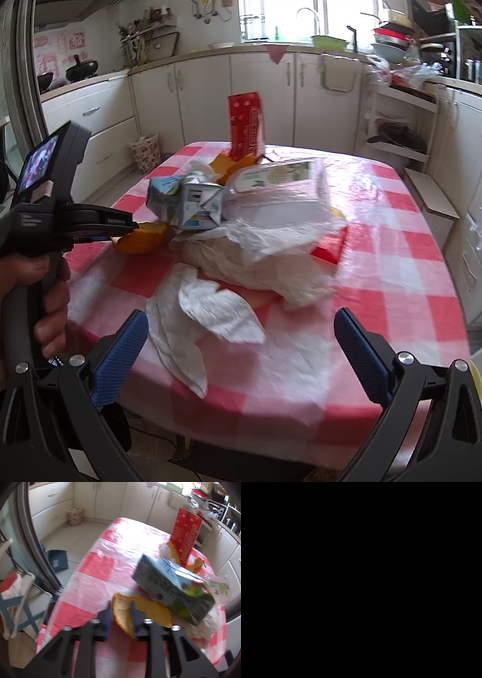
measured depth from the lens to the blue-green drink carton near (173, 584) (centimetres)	9.7
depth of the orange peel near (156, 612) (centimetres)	10.9
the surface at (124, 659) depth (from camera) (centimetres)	8.5
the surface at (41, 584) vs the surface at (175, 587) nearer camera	surface at (175, 587)
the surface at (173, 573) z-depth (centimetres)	10.4
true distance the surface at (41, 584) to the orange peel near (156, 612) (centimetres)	62.8
